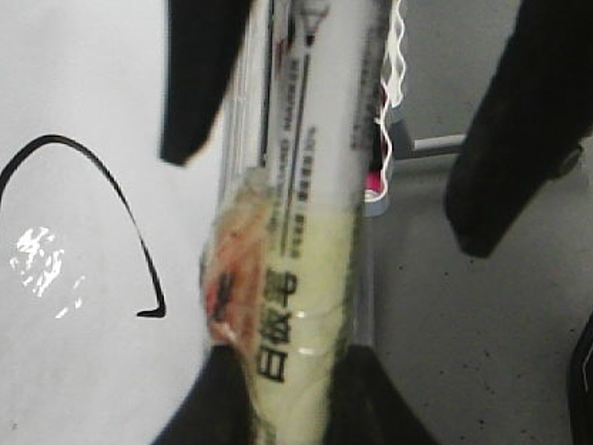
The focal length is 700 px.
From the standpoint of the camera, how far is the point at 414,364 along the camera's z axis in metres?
1.12

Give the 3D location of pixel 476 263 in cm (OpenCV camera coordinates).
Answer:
(29.6, 6.6, 116.2)

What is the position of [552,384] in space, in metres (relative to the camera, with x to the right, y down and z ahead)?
(0.377, 0.238, 1.054)

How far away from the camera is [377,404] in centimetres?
9.4

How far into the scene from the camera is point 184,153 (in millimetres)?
102

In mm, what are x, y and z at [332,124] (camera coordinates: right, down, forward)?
(5, -13, 94)

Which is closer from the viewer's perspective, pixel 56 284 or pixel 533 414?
pixel 56 284

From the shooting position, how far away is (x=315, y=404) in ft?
0.35

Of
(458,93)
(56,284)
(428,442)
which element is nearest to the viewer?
(428,442)

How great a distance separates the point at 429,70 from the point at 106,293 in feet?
3.76

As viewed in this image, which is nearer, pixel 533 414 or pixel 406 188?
pixel 533 414

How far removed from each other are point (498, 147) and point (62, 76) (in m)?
0.24

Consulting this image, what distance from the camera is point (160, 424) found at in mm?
270

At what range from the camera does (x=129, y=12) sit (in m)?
0.32

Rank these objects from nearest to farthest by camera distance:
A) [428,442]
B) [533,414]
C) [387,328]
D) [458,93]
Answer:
[428,442] < [533,414] < [387,328] < [458,93]

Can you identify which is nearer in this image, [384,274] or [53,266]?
[53,266]

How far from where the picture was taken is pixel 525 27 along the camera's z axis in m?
0.09

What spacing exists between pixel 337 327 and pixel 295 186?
0.02m

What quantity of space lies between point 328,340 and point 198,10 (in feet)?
0.17

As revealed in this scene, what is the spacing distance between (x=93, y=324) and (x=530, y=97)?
0.706 ft

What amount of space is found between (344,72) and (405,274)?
3.656ft

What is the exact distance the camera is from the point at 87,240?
0.907 ft

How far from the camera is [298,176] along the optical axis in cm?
9.6
